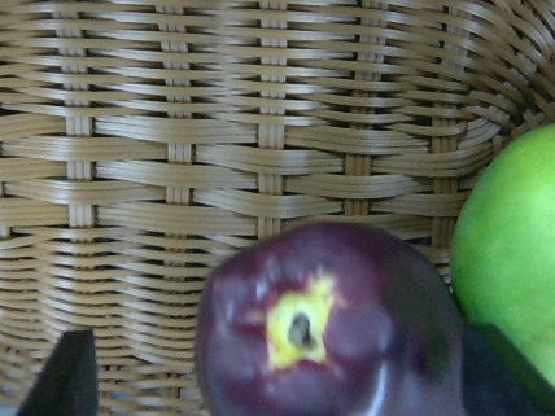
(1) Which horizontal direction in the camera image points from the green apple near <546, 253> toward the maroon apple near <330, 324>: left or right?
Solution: left
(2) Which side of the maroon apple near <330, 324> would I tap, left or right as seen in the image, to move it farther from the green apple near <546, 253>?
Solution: right
